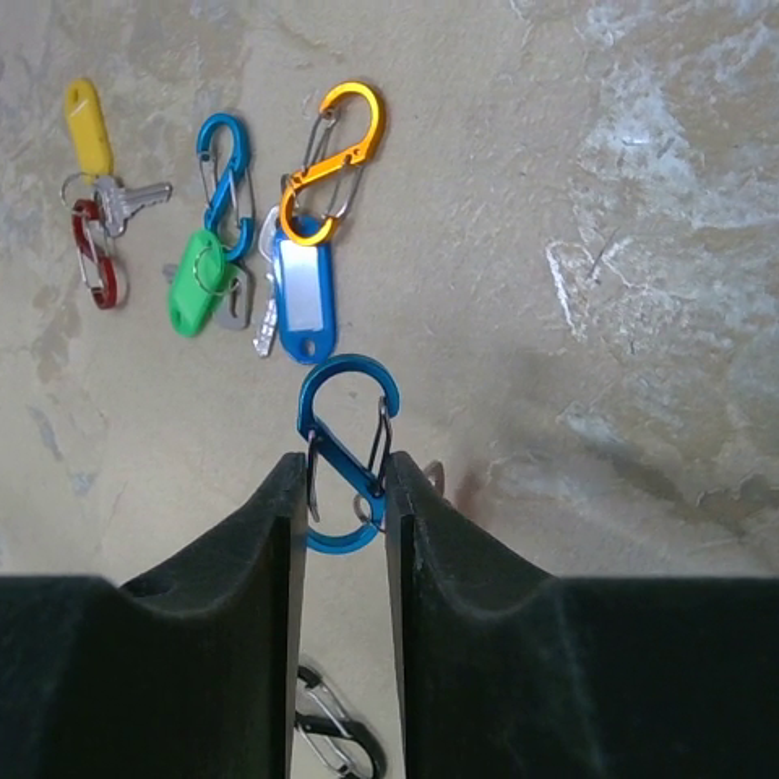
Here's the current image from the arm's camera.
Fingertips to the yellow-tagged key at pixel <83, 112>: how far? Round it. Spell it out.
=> twenty-two centimetres
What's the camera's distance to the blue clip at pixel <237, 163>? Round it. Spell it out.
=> twenty-two centimetres
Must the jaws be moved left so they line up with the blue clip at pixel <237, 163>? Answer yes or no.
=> yes
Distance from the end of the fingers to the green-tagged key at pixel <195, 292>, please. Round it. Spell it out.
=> twelve centimetres
